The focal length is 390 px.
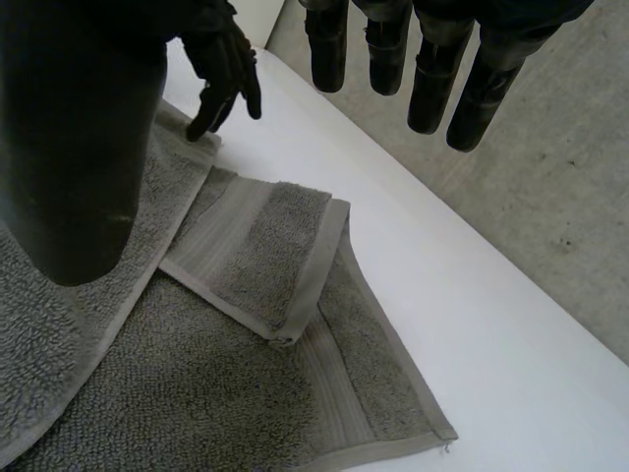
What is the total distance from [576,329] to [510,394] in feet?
0.98

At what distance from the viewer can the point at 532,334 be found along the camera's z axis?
0.45 meters

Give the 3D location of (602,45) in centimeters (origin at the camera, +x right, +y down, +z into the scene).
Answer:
(40.2, -25.8, 52.8)

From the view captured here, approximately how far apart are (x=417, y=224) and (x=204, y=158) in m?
0.30

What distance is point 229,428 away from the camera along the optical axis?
0.613 ft

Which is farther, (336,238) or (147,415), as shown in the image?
(336,238)

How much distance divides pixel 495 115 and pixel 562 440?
486 millimetres

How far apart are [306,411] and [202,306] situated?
3.38 inches

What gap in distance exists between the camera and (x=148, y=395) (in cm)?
18.2

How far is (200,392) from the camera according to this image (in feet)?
0.64

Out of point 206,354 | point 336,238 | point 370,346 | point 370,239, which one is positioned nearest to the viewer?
point 206,354

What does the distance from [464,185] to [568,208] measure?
0.16 metres

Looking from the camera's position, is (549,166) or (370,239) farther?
(549,166)

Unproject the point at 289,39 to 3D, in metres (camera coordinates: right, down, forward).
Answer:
(-0.051, -0.458, 0.915)

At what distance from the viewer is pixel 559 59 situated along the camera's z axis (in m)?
0.56

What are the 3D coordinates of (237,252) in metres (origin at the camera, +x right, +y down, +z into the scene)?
(-0.054, 0.014, 0.286)

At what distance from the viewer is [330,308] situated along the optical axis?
291mm

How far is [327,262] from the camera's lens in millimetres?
322

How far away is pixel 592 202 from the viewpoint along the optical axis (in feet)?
1.81

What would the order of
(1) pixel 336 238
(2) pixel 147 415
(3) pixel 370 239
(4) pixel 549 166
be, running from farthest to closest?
(4) pixel 549 166
(3) pixel 370 239
(1) pixel 336 238
(2) pixel 147 415

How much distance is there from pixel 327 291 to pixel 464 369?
0.439 feet

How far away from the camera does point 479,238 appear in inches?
25.12

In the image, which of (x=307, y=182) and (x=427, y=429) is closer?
(x=427, y=429)
